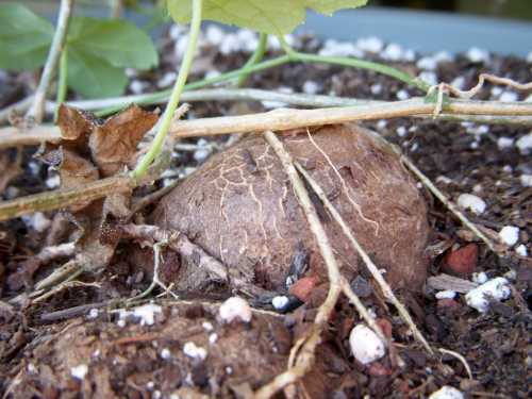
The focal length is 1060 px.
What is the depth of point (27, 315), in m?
0.179
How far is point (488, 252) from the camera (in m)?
0.188
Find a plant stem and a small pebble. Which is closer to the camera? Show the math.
Plant stem: pixel (200, 83), depth ≈ 21.5 cm
Small pebble: pixel (488, 294), depth ≈ 17.8 cm
Comparison: 17.8 < 21.5
Closer: small pebble
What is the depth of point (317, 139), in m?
0.188
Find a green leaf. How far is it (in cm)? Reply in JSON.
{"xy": [113, 42], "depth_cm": 24.0}
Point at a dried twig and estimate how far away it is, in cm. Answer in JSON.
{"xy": [366, 259], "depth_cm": 17.4}
